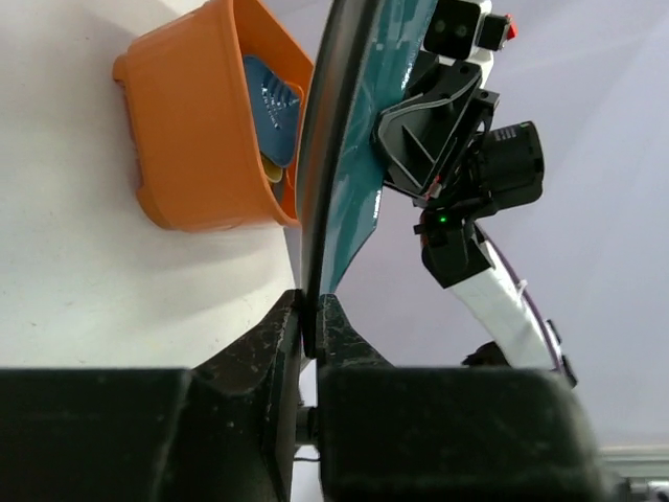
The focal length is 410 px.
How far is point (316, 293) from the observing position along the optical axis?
13.0cm

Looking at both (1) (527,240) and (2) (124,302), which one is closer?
(2) (124,302)

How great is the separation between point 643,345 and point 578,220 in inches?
10.44

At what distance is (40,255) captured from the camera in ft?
1.147

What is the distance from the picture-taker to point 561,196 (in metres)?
0.759

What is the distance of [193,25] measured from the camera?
416 millimetres

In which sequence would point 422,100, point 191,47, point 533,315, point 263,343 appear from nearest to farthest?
point 263,343 → point 422,100 → point 191,47 → point 533,315

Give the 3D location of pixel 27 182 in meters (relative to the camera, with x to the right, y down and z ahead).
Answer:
(-0.258, -0.063, 0.350)

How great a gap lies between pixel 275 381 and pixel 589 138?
33.09 inches

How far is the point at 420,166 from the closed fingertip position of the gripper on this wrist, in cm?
18.0

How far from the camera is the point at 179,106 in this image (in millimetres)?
432

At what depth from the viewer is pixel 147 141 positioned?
45.6 cm

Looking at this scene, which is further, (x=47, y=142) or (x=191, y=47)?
(x=191, y=47)

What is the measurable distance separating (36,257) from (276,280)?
485 millimetres

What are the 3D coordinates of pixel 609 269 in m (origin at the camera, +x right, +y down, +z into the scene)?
(0.528, 0.027, 0.756)

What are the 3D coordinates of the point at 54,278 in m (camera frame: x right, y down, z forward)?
(-0.240, 0.021, 0.359)

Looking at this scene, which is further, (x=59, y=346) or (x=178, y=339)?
(x=178, y=339)

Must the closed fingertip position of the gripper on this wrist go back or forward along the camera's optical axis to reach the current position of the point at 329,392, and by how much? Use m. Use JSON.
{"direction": "back", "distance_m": 0.108}

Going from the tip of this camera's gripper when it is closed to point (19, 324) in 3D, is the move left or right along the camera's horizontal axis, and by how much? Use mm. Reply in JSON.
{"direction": "left", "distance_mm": 239}

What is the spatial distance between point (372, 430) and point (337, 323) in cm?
7.7

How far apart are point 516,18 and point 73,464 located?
0.920 meters

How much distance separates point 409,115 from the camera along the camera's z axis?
261 millimetres

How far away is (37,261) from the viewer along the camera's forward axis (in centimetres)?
34.7

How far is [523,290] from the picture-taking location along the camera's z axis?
479 mm

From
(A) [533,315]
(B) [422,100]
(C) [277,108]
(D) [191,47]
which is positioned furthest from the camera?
(C) [277,108]

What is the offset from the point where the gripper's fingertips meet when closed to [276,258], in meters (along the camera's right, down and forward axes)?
(-0.095, -0.009, 0.673)

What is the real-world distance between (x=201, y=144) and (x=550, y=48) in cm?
67.1
